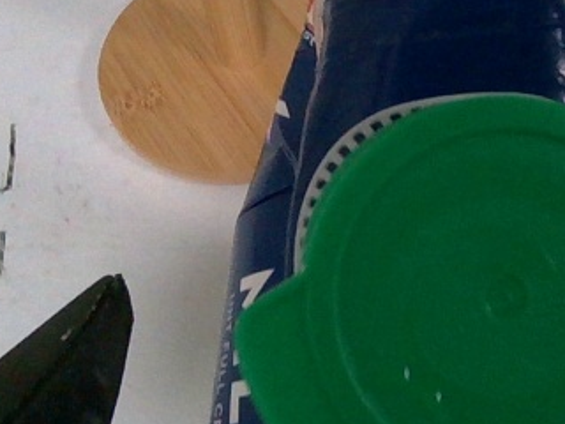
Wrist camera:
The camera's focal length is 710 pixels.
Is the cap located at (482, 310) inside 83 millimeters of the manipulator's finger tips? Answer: Yes.
